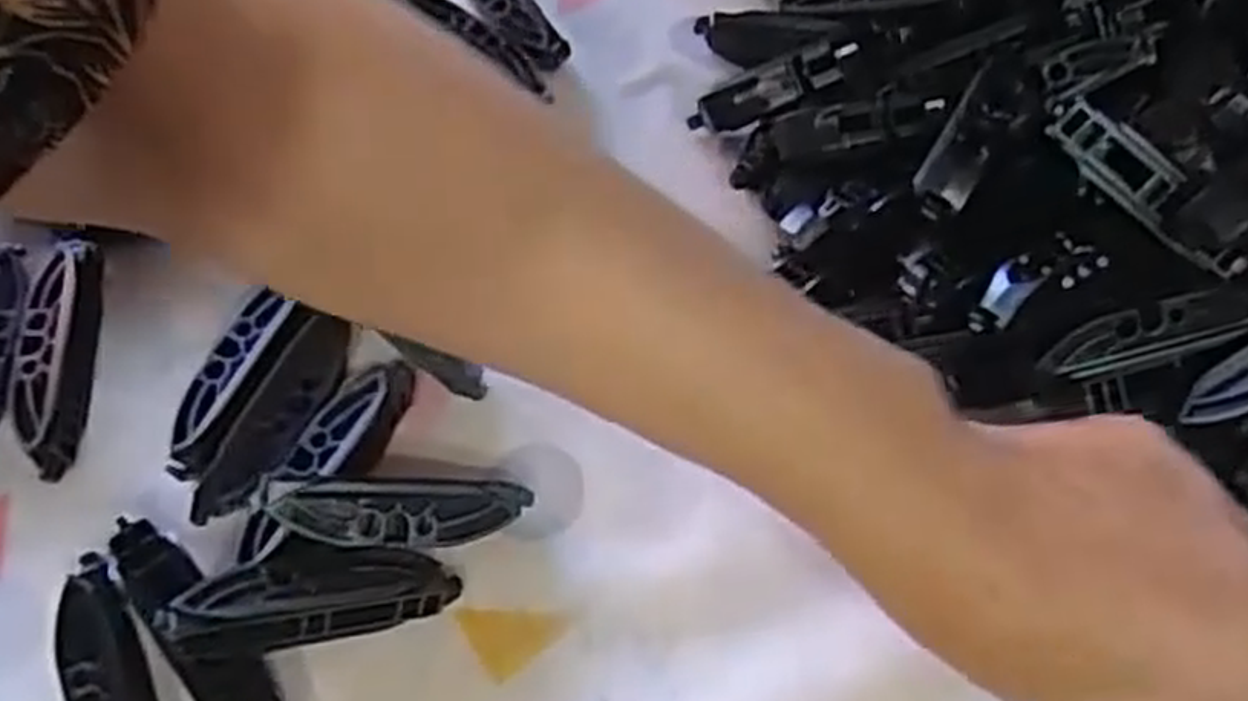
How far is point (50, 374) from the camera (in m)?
0.367
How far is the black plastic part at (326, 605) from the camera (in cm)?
33.1
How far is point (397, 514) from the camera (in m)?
0.336
